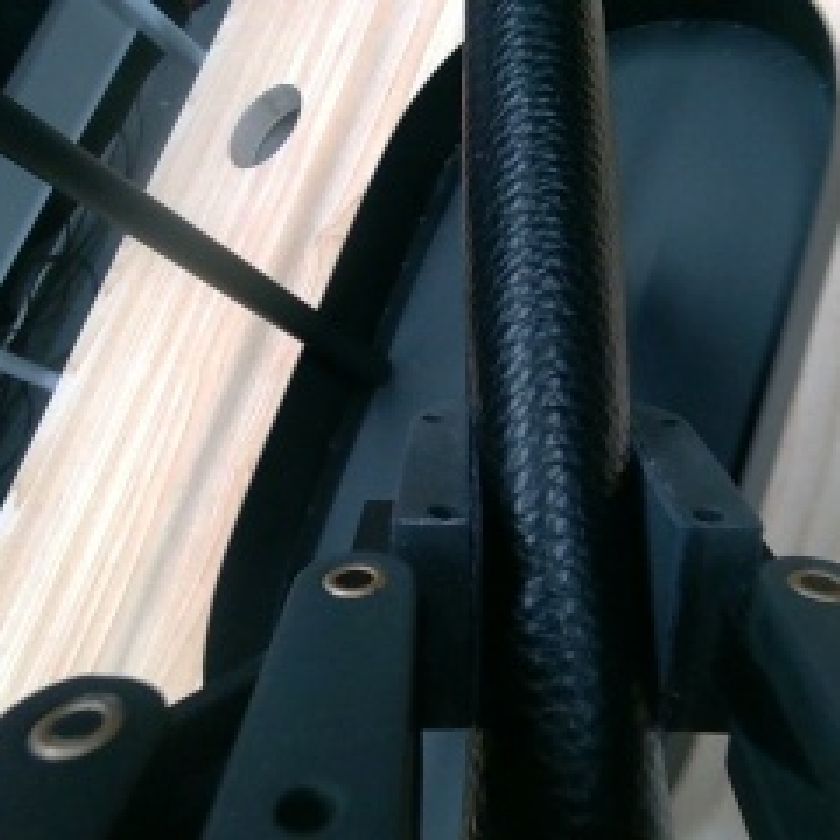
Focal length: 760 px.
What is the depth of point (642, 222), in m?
0.246
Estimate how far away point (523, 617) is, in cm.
8.5
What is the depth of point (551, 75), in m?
0.117
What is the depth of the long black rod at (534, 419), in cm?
9.4
